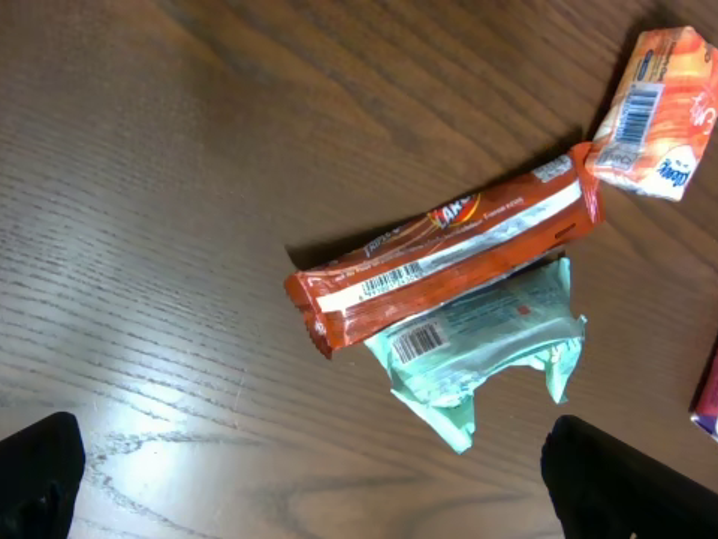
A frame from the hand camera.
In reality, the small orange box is 48 millimetres wide.
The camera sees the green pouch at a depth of 241 millimetres.
